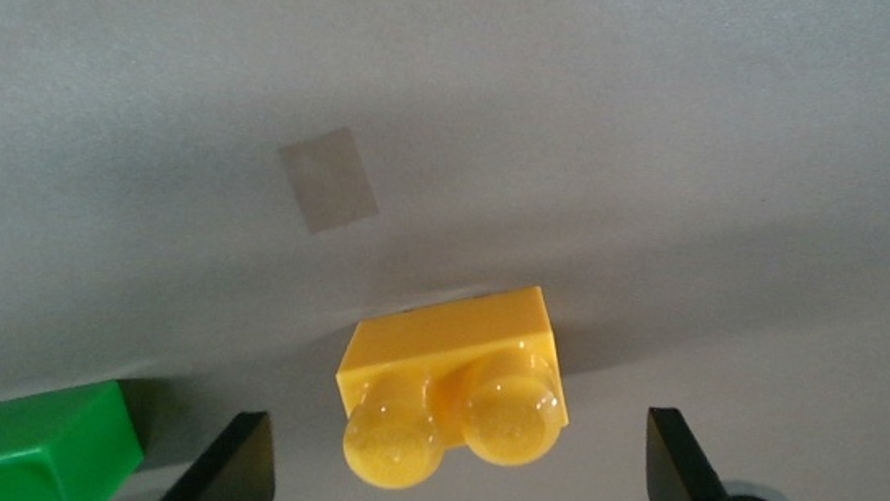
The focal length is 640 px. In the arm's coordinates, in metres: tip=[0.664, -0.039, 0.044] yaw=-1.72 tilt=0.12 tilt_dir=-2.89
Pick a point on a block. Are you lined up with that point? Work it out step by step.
Block: at (437, 379)
Going straight down, the gripper lands at: (463, 395)
Gap right in the image ≈ -0.008 m
Gap up in the image ≈ 0.000 m
Image right, in the arm's axes = (cos(yaw), sin(yaw)) = (cos(-1.72), sin(-1.72)) = (-0.149, -0.989)
Image up, in the arm's axes = (-sin(yaw), cos(yaw)) = (0.989, -0.149)
Move = gap right · image right + gap up · image up = -0.008 · (-0.149, -0.989) + 0.000 · (0.989, -0.149) = (0.001, 0.008) m
New position = tip + move = (0.664, -0.039) + (0.001, 0.008) = (0.665, -0.031) m
Length of the move = √(0.001² + 0.008²) = 0.008 m
Lined up (within 0.02 m)? 0.008 < 0.02, so yes
